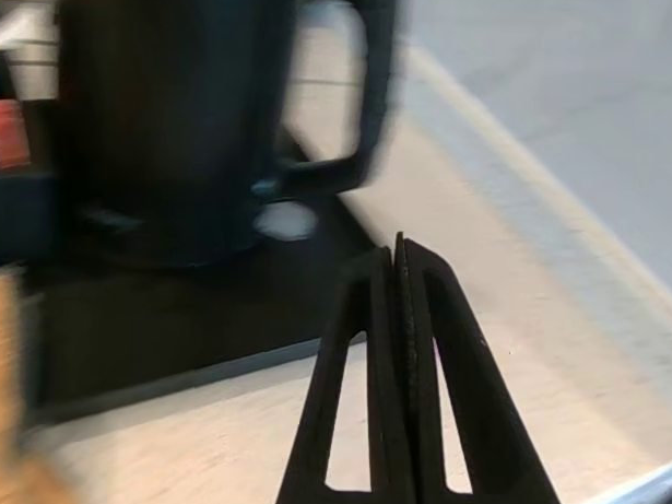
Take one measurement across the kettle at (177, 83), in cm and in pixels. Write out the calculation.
Physical size ≈ 16.4 cm
Endpoints: (59, 83), (389, 83)
Size in pixels = 389 − 59 = 330 px
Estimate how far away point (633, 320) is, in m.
0.436
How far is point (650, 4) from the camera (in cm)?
40.3
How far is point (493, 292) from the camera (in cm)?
46.2
